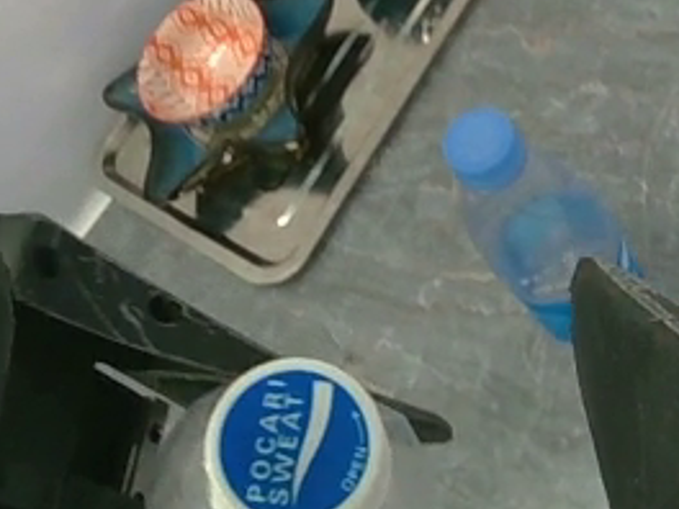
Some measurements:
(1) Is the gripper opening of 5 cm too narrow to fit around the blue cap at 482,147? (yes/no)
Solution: no
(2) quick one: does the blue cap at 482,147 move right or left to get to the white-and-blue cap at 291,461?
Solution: left
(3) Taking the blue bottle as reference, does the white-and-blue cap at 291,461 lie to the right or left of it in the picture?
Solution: left
